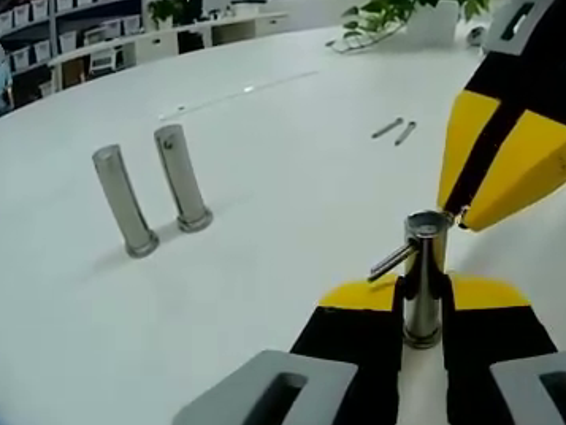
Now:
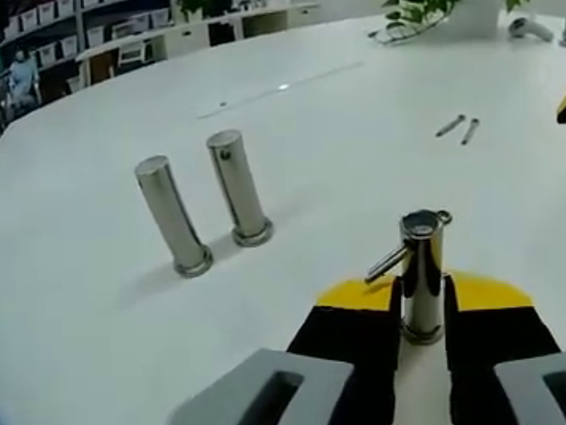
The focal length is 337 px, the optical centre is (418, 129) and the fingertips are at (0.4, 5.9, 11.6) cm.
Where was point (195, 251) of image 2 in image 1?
[142, 233]
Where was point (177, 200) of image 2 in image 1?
[128, 185]
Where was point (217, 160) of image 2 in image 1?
[162, 150]
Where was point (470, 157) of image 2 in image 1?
[400, 157]
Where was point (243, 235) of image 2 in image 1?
[185, 221]
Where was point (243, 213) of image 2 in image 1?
[185, 201]
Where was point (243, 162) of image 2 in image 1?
[184, 153]
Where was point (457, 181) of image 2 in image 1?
[388, 179]
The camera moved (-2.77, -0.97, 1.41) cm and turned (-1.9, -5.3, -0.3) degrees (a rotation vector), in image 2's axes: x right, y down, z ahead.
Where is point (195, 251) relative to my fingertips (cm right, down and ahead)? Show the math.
In image 1: (142, 233)
Lens distortion: too large to triangulate
Estimated depth ≈ 14.4 cm
Right of the camera ≈ -12.0 cm
Down from the camera ≈ 6.6 cm
Offset = (right, down, depth) - fingertips = (-12.0, 6.6, 14.4) - (0.4, 5.9, 11.6) = (-12.4, 0.7, 2.8) cm
Would the fingertips close on that exact spot? no
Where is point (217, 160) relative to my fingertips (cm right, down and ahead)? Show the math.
In image 1: (162, 150)
Lens distortion: significant, but it mostly cancels in the depth
With the camera's turn undone = (162, 150) rotated by (1.9, 5.3, 0.3) degrees = (208, 137)
Parallax in y = 137 - 160 = -23 px
Pixels from centre = 137 - 129 = 8 px
Depth = (focal length · move down - pixels from centre · move ahead) / parallax = (337 · (-0.97) - 8 · 1.41) / (-23) = (-326.89 - 11.28) / (-23) = -338.17 / (-23) = 14.7 cm
Right of the camera ≈ -10.1 cm
Down from the camera ≈ 1.6 cm
Offset = (right, down, depth) - fingertips = (-10.1, 1.6, 14.7) - (0.4, 5.9, 11.6) = (-10.5, -4.3, 3.1) cm
Would the fingertips close on that exact spot? no
